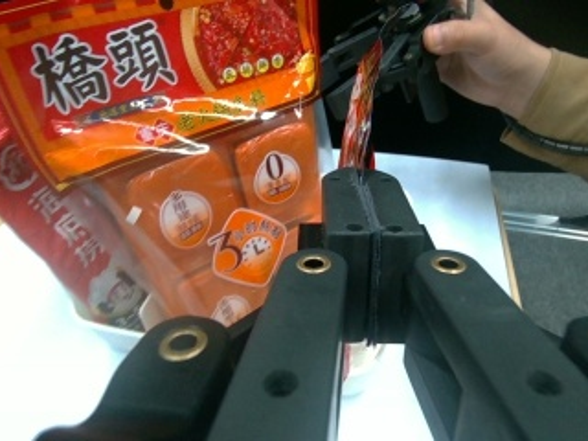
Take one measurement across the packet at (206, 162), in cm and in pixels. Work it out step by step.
True size ~ 16.8 cm
Opposite edges: (33, 162), (318, 162)
Size in the image = 318 - 33 = 285 px
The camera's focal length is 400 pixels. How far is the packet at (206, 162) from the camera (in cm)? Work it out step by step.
Depth = focal length * true size / size in the image = 400 * 16.8 / 285 = 23.6 cm
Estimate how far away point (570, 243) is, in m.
1.284
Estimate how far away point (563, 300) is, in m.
1.128
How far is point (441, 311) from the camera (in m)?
0.067
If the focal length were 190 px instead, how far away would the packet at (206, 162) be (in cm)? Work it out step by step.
Depth = focal length * true size / size in the image = 190 * 16.8 / 285 = 11.2 cm
